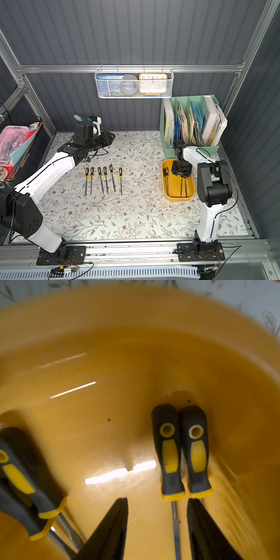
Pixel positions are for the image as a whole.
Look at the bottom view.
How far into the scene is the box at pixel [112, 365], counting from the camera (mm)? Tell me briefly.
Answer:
Around 87 mm.
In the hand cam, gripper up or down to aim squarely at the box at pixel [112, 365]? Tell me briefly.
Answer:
Move the hand up.
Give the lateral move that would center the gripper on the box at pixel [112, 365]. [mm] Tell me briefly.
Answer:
Just about 27 mm to the left.
